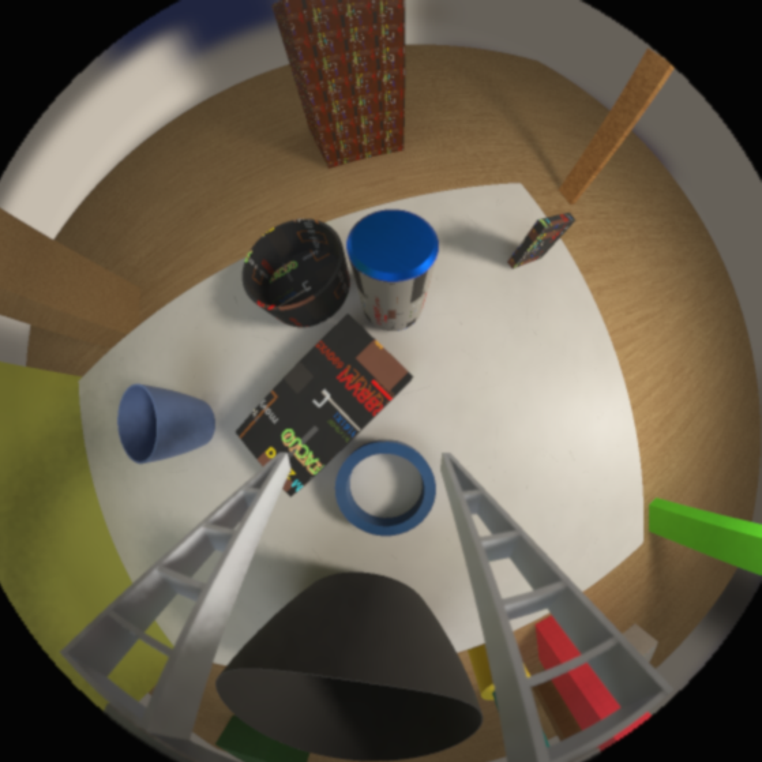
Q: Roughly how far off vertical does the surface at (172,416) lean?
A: 2°
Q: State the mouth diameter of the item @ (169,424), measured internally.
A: 2.9 inches
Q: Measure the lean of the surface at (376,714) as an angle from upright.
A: 8°
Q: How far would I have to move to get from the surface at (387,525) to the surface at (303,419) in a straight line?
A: 5.3 inches
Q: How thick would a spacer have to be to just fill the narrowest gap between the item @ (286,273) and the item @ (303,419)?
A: 1.0 inches
